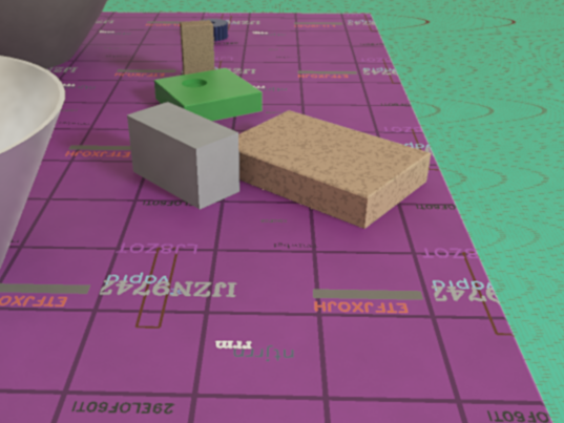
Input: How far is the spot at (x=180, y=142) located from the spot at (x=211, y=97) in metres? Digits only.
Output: 0.13
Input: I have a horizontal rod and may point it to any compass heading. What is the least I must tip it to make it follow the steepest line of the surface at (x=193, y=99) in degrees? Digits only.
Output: 2
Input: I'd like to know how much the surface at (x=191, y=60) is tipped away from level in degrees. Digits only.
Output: 90
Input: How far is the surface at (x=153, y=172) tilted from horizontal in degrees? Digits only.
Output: 90
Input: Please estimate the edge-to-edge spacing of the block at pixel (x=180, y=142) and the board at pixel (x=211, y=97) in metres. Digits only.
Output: 0.05
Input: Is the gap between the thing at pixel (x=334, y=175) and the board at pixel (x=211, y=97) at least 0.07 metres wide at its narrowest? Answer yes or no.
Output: No
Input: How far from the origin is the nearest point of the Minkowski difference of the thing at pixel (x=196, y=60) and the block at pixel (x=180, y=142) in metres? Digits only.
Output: 0.13
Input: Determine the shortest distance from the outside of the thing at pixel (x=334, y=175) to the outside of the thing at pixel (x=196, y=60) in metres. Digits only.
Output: 0.12
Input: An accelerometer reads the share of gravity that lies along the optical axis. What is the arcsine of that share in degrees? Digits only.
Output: 30
